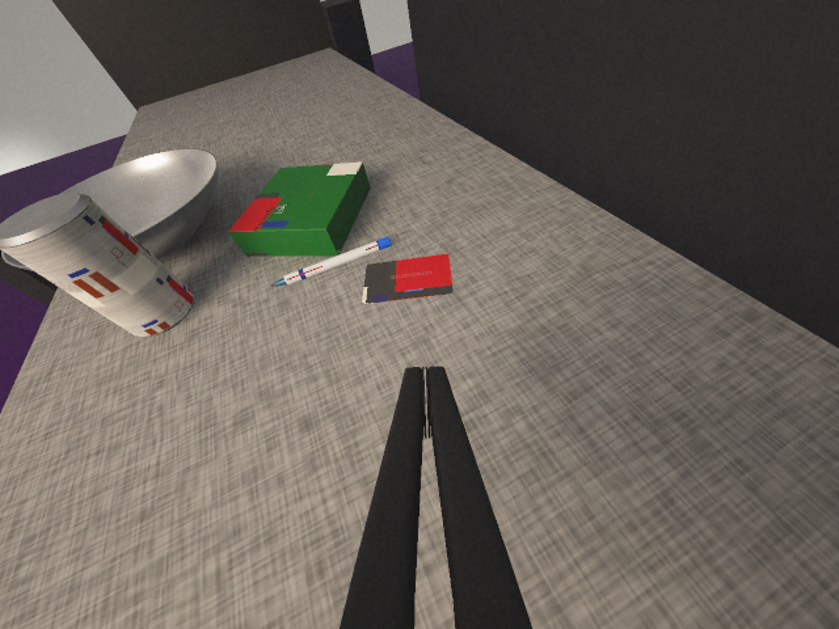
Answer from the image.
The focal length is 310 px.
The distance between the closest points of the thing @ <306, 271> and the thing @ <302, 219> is 8 mm.
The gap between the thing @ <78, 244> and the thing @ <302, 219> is 68 mm.
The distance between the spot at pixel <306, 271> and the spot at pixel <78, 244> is 165 mm.
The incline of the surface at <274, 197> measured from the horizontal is 0 degrees.
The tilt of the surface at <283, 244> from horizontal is 90 degrees.
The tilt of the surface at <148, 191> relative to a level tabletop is 39 degrees.
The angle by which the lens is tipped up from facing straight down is 39 degrees.
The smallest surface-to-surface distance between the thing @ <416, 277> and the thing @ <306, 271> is 13 mm.
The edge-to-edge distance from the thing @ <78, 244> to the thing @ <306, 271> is 86 mm.
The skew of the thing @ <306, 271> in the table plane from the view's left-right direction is 22 degrees.
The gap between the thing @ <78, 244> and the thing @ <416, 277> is 184 mm.
